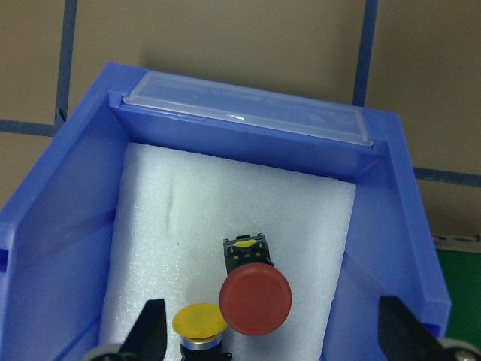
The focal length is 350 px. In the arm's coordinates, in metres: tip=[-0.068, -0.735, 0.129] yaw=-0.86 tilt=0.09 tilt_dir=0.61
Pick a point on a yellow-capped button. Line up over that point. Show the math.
Yellow-capped button: pixel (198, 321)
Going straight down, the gripper lands at: (266, 292)
Offset right in the picture: about -0.044 m
Offset up in the picture: about -0.039 m
Picture right, in the arm's axes = (cos(yaw), sin(yaw)) = (cos(-0.86), sin(-0.86)) = (0.652, -0.758)
Picture up, in the arm's axes = (-sin(yaw), cos(yaw)) = (0.758, 0.652)
Move = offset right * picture right + offset up * picture up = -0.044 * (0.652, -0.758) + (-0.039) * (0.758, 0.652) = (-0.058, 0.008) m
Goal = tip + move = (-0.068, -0.735) + (-0.058, 0.008) = (-0.126, -0.727) m
Length of the move = sqrt((-0.058)^2 + 0.008^2) = 0.059 m
Already lined up (within 0.02 m)? 0.059 >= 0.02, so no
